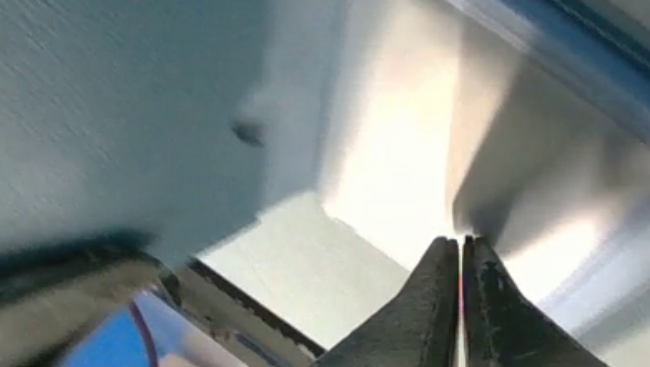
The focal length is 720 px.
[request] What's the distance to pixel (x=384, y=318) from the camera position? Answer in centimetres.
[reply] Approx. 9.9 cm.
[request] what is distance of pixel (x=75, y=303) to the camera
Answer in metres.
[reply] Approx. 0.158 m.
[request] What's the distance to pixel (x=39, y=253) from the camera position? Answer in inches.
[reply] Approx. 5.9 in.
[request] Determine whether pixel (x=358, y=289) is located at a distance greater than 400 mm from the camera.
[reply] No.
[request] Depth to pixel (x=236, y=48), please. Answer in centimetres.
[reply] Approx. 12.5 cm.
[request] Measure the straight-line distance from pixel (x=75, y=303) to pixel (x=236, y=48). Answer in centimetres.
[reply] Approx. 6.7 cm.
